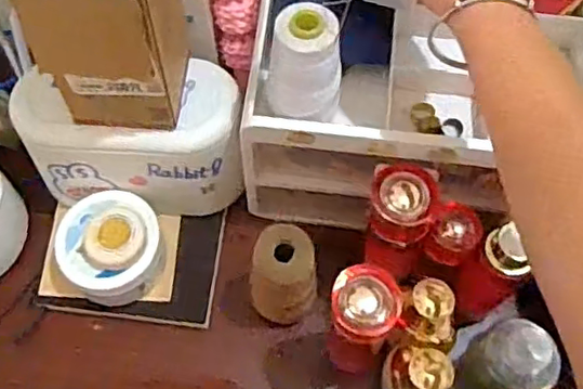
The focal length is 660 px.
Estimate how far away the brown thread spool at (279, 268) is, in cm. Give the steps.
Edges: (282, 223), (282, 325)
True size ≈ 8.9 cm
Size in the image = 325 - 223 = 102 px
Distance = focal length * true size / size in the image = 660 * 8.9 / 102 = 57.6 cm
